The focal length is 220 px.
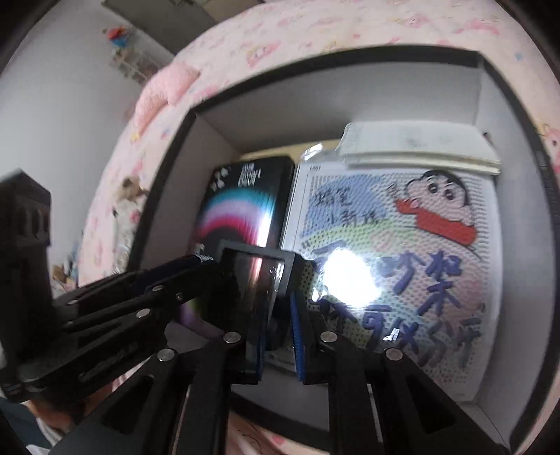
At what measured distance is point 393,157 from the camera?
0.129m

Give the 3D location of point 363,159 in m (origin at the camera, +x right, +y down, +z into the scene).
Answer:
(0.063, -0.058, 0.140)

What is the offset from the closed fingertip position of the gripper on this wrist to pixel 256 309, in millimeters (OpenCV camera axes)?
(-11, -3, -29)

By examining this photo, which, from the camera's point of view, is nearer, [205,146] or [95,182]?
[205,146]

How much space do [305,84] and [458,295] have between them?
18.9 centimetres

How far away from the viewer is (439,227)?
0.106 m

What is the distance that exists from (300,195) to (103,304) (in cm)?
16.9

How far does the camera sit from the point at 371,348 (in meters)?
0.111

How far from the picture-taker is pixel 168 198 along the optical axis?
19.0cm

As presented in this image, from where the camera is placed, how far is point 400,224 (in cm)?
12.2

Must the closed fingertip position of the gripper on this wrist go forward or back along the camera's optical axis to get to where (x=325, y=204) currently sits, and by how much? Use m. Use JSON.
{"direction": "forward", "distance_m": 0.026}

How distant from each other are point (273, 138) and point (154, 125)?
52.2 cm

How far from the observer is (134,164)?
47.0cm

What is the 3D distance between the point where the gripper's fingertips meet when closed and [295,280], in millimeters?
19

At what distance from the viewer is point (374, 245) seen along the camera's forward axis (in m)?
0.128

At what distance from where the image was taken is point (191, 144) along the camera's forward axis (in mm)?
205

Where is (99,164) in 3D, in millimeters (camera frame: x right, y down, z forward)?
(-1667, -709, 1436)

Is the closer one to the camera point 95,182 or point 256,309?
point 256,309

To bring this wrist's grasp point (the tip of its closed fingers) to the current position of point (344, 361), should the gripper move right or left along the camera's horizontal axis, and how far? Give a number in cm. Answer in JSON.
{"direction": "right", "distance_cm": 2.2}

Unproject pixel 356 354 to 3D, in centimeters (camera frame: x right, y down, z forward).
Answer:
(2.9, 4.2, 6.7)

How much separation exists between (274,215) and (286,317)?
0.265ft

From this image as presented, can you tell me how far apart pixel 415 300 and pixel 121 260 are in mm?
370

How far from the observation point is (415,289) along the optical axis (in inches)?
4.20

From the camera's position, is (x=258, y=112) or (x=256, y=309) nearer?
(x=256, y=309)

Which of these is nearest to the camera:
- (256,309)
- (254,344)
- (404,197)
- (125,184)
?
(254,344)

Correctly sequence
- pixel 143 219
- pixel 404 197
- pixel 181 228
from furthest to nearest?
1. pixel 181 228
2. pixel 143 219
3. pixel 404 197

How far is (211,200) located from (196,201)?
0.062 ft
